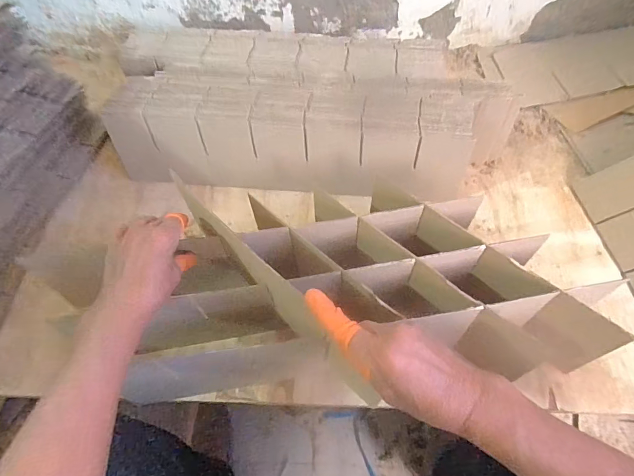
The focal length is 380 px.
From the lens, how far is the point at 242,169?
638 millimetres

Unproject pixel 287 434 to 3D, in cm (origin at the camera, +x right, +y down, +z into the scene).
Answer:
(-5.7, 38.4, 75.1)

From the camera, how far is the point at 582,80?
0.733m

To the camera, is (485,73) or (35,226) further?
(485,73)

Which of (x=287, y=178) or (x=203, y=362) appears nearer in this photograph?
(x=203, y=362)

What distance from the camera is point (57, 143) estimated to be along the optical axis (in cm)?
64.2

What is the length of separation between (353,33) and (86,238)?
65.6 centimetres

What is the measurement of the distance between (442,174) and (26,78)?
2.055 ft

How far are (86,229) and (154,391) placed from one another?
0.302 metres

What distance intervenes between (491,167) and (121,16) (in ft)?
2.617

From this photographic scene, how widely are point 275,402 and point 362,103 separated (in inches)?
17.00

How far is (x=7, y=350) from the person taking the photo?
1.736ft

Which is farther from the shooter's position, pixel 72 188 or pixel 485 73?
pixel 485 73

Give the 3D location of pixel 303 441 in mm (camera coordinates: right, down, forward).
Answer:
(-26, 395, 747)

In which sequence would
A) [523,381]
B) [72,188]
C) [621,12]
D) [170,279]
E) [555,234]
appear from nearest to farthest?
[170,279] → [523,381] → [555,234] → [72,188] → [621,12]

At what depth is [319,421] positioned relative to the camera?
76.3cm

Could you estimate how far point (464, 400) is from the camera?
0.928 feet

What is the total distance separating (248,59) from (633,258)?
0.651 metres

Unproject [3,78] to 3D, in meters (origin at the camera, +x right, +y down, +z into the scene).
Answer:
(-0.418, -0.213, 0.512)

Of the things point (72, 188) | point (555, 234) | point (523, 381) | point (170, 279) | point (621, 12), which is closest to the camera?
point (170, 279)

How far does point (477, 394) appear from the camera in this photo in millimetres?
286

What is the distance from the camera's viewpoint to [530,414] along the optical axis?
27.6 centimetres

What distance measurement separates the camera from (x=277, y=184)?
25.96 inches
